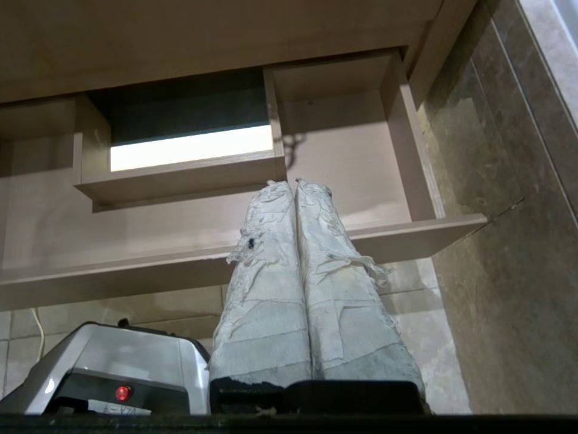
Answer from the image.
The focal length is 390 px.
Not the pixel distance, the real one: how far is point (447, 234) from point (38, 218)? Answer: 82.9 cm.
What's the range from the camera to point (94, 310)? Answer: 100.1 cm.
Find the distance between point (447, 234) and the camera. Answer: 64.6 cm.
Find the distance between point (23, 249) and the camera. Answer: 79.4 cm.
How far into the scene is point (38, 218), counting from the camera? Answer: 81.7 cm.
Point (520, 63) — depth? Answer: 61.0 cm.
What's the depth of point (44, 346) in this frame? Answer: 96.3 cm.
